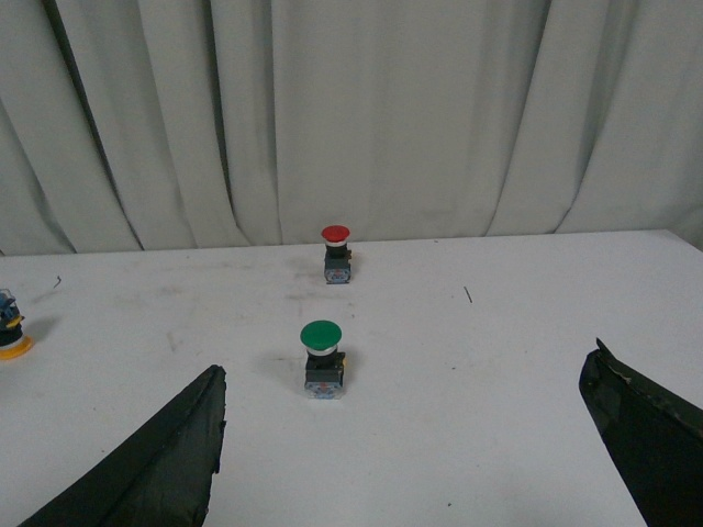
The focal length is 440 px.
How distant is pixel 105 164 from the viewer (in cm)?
62.8

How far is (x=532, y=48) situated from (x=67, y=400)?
673 millimetres

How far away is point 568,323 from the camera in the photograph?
522 millimetres

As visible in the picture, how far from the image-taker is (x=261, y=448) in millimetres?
384

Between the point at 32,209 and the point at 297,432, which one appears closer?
the point at 297,432

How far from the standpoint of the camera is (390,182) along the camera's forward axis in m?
0.643

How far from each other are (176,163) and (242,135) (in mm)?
100

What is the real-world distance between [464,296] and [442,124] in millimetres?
235

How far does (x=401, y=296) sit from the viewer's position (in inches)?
22.73

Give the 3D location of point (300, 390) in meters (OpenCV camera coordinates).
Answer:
(-0.053, 0.123, 0.442)

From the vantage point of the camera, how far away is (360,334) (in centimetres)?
51.5

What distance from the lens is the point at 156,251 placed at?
705 mm

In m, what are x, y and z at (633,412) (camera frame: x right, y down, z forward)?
(0.054, 0.028, 0.084)

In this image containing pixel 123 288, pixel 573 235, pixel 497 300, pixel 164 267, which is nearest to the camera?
pixel 497 300

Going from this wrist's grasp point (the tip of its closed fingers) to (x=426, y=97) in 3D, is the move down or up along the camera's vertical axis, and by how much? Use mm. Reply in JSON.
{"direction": "up", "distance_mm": 247}

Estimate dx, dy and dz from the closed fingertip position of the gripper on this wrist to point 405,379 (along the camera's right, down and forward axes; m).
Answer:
(0.047, 0.091, 0.350)

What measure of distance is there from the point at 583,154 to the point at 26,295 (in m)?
0.819

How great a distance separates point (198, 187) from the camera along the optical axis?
0.625 m

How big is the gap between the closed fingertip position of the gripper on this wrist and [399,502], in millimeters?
288

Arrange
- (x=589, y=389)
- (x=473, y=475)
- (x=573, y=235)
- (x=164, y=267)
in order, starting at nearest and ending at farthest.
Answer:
(x=589, y=389) < (x=473, y=475) < (x=164, y=267) < (x=573, y=235)

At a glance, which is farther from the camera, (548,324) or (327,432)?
(548,324)

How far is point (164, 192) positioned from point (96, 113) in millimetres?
131

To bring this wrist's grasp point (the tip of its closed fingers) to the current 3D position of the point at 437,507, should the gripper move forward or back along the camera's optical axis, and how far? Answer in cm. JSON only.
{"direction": "forward", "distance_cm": 23.3}

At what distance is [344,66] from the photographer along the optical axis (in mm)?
545

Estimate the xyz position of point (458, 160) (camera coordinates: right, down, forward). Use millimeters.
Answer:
(151, -154, 624)

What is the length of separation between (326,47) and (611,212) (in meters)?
0.507

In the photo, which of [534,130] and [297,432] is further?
[534,130]
